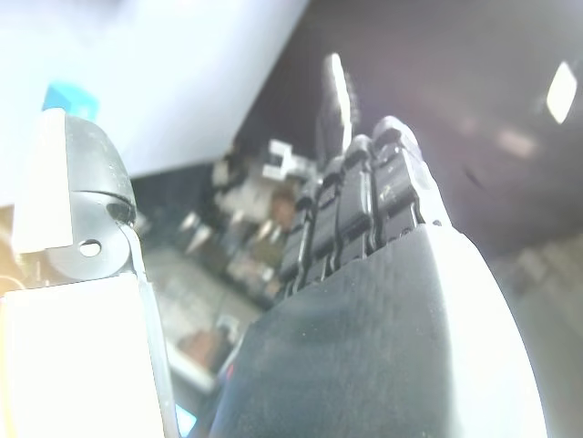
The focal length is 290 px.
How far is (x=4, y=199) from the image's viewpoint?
307mm

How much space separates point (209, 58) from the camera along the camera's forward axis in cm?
46.6

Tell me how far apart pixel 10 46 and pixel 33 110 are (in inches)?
2.64

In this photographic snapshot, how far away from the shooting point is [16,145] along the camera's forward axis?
283mm

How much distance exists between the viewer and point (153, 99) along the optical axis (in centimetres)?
41.7

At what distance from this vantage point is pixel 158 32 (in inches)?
13.55

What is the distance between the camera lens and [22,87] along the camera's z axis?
0.826ft

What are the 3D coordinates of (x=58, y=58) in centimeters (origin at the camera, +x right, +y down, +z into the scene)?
(-22.9, -15.4, 26.4)

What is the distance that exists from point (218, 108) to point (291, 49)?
220 mm

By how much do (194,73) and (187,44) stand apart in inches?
2.39

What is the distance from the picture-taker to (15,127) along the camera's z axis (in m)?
0.271

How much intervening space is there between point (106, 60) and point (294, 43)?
1.484 ft

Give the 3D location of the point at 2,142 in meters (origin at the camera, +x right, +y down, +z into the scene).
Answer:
(-0.288, -0.079, 0.269)

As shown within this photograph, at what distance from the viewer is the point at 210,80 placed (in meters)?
0.511

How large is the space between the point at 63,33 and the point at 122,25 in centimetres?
6.3

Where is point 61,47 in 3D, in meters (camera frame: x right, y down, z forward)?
(-0.223, -0.162, 0.259)

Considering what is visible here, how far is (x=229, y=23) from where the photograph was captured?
17.45 inches

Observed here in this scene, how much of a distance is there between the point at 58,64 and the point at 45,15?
0.046 meters
